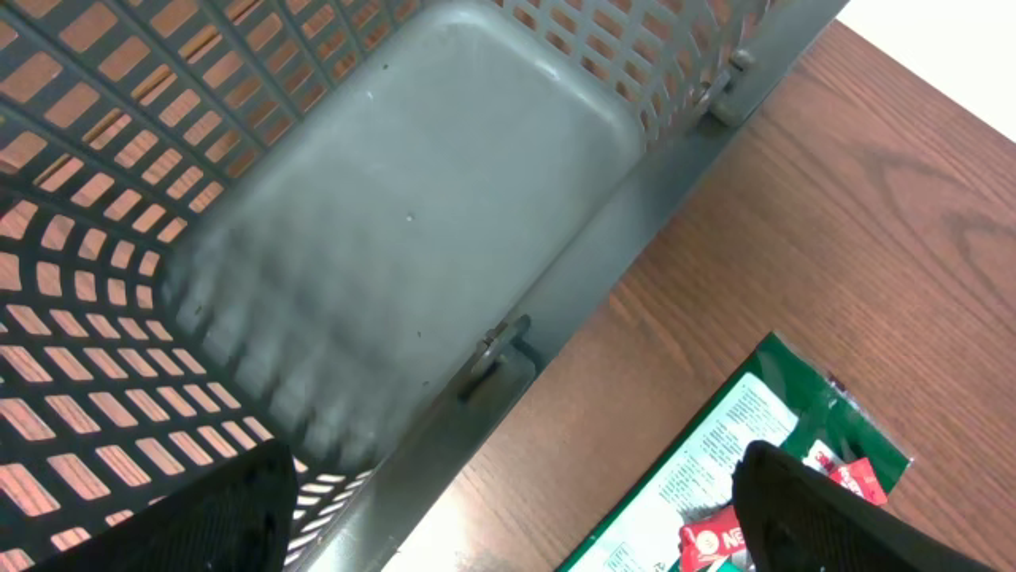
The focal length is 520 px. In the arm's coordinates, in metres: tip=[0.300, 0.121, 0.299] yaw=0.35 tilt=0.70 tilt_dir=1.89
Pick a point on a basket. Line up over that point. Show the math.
Basket: pixel (340, 193)
Spot straight below the gripper: (498, 427)
Offset right in the image: about -0.132 m
Offset up in the image: about 0.187 m
Image right, in the arm's axes = (cos(yaw), sin(yaw)) = (cos(0.35), sin(0.35)) = (0.939, 0.343)
Image up, in the arm's axes = (-sin(yaw), cos(yaw)) = (-0.343, 0.939)
Move = offset right * image right + offset up * image up = -0.132 * (0.939, 0.343) + 0.187 * (-0.343, 0.939) = (-0.188, 0.130) m
Target = tip + move = (0.300, 0.121) + (-0.188, 0.130) = (0.112, 0.251) m
Distance to move = sqrt((-0.188)^2 + 0.130^2) = 0.229 m
Lined up already (within 0.02 m)? 0.229 >= 0.02, so no
